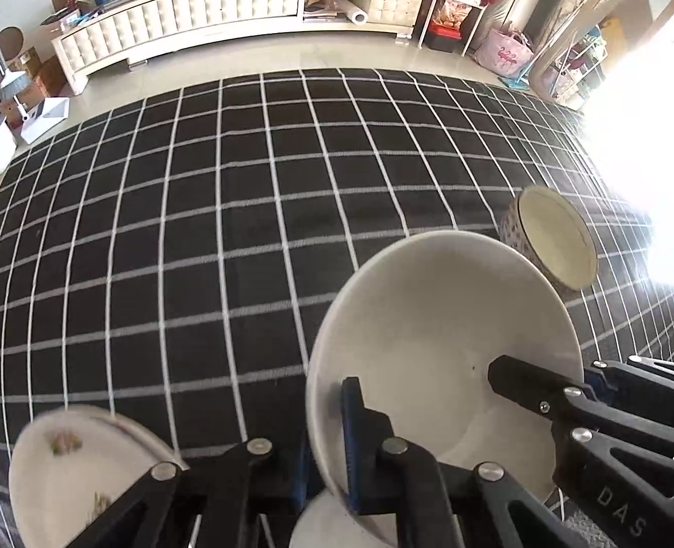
Of the two, the spot at pixel (x=329, y=84) and the spot at pixel (x=262, y=128), which is closest to the camera?
Options: the spot at pixel (x=329, y=84) | the spot at pixel (x=262, y=128)
the spot at pixel (x=262, y=128)
Distance, the spot at pixel (x=255, y=186) to the spot at pixel (x=233, y=143)?
Options: 10.8 cm | 6.0 cm
6.0 cm
Estimate the true distance between the spot at pixel (x=262, y=128) and the spot at pixel (x=368, y=286).
Options: 13.5 cm | 23.7 cm
23.7 cm
